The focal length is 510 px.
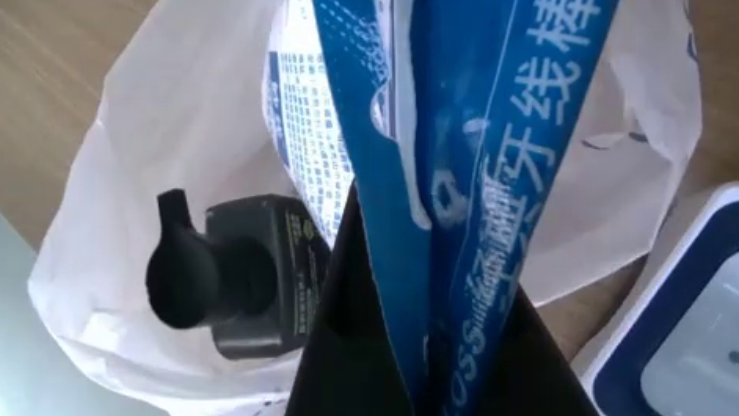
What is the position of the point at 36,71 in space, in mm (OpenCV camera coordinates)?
(-257, -105, 388)

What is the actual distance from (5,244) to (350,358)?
1.693 metres

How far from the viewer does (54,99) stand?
37.6 cm

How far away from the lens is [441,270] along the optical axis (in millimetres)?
70

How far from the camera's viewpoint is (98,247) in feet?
0.833

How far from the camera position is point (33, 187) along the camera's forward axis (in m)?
0.368

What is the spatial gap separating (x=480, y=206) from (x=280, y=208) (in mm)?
135

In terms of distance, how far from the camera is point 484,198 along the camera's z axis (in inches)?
2.48

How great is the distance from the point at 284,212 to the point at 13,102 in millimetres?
329

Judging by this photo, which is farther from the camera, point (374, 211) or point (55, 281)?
point (55, 281)

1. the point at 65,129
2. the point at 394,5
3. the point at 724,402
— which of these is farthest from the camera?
the point at 65,129

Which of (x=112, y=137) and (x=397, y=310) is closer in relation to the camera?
(x=397, y=310)

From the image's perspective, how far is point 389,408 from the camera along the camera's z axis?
72 mm

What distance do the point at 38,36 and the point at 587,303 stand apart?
429mm

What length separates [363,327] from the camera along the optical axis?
0.084 meters

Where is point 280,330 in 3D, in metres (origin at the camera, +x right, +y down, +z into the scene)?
(-0.032, 0.044, 0.184)

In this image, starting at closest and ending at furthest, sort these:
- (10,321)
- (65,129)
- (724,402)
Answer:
(724,402) → (65,129) → (10,321)

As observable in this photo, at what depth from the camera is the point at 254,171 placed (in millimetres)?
286

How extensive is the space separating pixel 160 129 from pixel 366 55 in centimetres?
23.8

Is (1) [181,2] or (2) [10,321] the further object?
(2) [10,321]

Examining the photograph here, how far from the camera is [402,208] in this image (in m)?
0.069

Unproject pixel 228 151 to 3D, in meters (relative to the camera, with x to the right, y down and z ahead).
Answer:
(-0.079, -0.032, 0.285)
